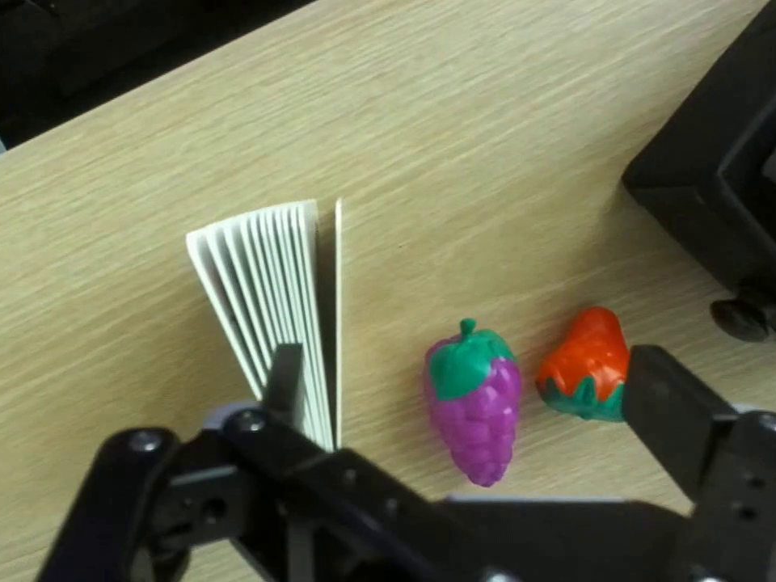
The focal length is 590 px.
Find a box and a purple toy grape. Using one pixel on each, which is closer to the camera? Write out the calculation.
Box: at (689, 169), depth ≈ 22.6 cm
Purple toy grape: at (476, 412), depth ≈ 25.0 cm
Comparison: 22.6 < 25.0
Closer to the camera: box
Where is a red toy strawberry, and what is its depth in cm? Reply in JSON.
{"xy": [588, 359], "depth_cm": 25.7}
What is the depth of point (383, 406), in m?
0.296
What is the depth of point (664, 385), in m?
0.142
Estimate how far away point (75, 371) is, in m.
0.288
